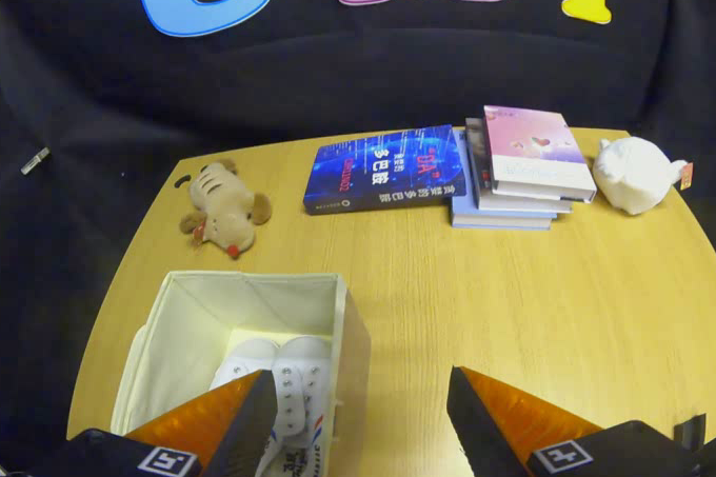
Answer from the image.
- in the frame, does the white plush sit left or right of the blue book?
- Right.
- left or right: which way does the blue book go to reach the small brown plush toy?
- Left.
